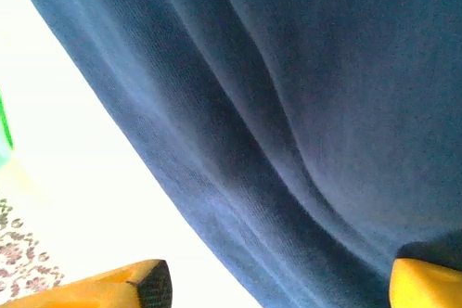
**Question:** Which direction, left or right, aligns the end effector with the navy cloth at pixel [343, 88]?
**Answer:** right

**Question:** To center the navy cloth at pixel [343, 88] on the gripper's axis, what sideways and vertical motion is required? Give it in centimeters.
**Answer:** right by 1.4 and up by 4.7

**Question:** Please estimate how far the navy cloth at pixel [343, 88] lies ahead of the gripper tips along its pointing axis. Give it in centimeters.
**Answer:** 0.9

